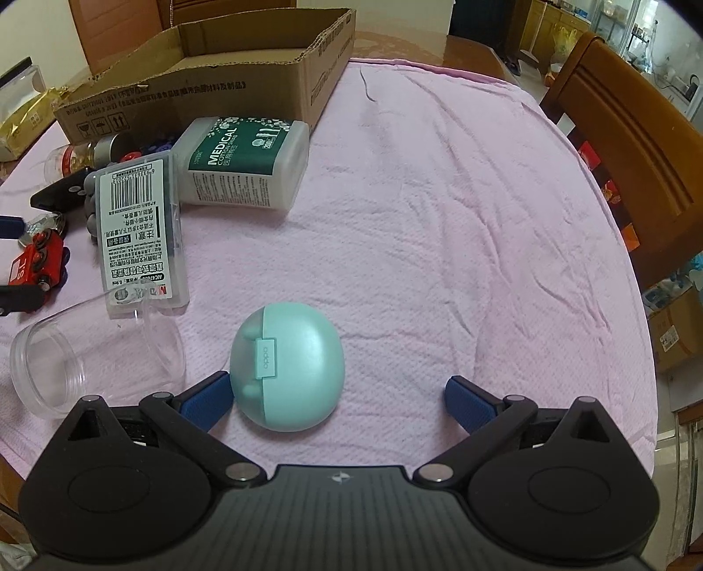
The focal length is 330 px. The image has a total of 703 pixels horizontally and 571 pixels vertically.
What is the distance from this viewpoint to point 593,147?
0.315m

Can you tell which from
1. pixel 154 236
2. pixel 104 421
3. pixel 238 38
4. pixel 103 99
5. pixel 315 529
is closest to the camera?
pixel 315 529

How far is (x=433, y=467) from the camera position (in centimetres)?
6.3

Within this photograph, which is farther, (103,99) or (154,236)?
(103,99)

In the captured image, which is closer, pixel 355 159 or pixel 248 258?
pixel 248 258

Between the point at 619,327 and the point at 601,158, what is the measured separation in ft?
0.982

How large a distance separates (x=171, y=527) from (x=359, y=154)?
0.796 feet

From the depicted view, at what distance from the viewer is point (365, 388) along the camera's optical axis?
0.484ft

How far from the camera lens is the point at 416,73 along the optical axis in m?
0.311

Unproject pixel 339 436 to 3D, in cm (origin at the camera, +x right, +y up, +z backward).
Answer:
(-0.1, -6.0, -13.6)

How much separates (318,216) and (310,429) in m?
0.124

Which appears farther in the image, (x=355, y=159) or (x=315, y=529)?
(x=355, y=159)

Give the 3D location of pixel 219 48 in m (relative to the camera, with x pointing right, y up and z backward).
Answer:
(-0.170, 0.349, -0.329)

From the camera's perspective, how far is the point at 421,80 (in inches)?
11.84

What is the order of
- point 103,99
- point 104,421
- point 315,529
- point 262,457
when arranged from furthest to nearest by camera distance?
1. point 103,99
2. point 262,457
3. point 104,421
4. point 315,529

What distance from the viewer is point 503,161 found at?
0.749 ft

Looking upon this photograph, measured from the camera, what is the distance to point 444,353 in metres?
0.155

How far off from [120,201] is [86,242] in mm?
82

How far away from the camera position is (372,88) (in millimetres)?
285

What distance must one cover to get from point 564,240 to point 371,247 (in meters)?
0.142

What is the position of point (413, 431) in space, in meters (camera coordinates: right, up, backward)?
(0.032, -0.059, -0.138)

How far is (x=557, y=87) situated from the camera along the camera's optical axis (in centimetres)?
35.5

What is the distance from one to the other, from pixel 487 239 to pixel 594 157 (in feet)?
1.148
